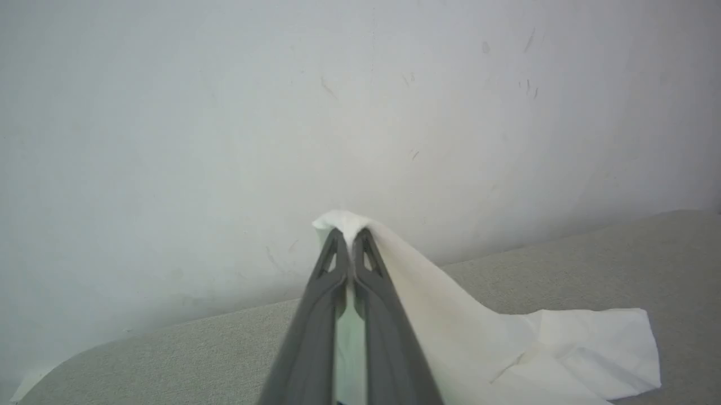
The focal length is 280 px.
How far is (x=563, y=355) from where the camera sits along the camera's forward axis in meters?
0.26

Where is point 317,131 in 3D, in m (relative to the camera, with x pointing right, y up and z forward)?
(-0.049, 0.079, 0.341)

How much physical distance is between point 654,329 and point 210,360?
0.48 metres

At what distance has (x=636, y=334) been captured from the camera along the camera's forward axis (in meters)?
0.27

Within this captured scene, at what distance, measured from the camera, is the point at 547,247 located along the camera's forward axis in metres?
0.41

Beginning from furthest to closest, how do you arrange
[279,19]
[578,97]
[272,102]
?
[578,97] > [272,102] > [279,19]

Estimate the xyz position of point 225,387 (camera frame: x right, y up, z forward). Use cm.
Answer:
(-12.7, -18.6, 26.2)

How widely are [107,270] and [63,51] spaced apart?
0.31 meters

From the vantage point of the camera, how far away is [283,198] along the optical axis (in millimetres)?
386

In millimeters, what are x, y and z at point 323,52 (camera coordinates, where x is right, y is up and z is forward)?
(-35, 153, 293)

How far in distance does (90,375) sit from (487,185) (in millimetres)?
563

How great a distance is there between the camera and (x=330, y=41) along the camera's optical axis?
288 millimetres

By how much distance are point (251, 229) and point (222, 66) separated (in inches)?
8.74

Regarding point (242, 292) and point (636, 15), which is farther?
point (242, 292)

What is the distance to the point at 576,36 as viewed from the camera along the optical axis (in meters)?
0.33

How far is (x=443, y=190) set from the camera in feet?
1.40

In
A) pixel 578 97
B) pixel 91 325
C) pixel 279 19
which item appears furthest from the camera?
pixel 91 325

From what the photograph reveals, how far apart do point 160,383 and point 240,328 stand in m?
0.09

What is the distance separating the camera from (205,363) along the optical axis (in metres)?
0.28

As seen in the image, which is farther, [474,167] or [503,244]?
[503,244]

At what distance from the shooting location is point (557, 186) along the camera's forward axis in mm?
465

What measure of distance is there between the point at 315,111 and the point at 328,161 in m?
0.07

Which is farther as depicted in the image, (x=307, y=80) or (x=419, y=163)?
(x=419, y=163)
